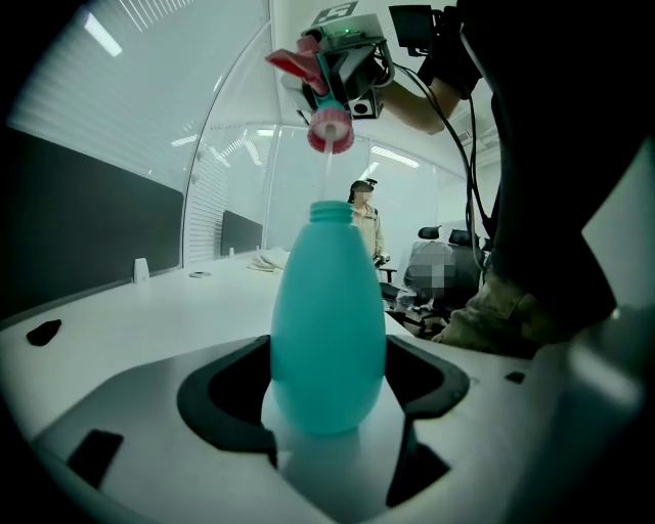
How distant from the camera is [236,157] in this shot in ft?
2.349

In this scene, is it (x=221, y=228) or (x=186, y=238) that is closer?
(x=186, y=238)

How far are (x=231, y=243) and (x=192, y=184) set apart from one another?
44.9 cm

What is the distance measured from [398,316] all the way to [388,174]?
183.8 cm

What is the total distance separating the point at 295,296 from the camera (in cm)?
6.6

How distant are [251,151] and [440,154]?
2742mm

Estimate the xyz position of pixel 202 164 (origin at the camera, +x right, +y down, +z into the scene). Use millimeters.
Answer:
(-491, -380, 440)

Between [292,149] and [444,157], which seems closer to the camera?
[292,149]

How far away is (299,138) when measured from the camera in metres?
1.609

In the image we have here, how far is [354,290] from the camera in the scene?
65 millimetres

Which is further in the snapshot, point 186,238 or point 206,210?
point 206,210

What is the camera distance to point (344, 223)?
0.241 feet

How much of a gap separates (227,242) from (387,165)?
2.160m

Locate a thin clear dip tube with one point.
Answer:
(329, 158)

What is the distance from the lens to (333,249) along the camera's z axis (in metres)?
0.068

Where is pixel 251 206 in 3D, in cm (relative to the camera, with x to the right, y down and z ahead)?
(-62.4, -45.0, 113.6)

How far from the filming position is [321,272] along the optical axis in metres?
0.065

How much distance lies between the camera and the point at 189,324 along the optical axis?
160 mm
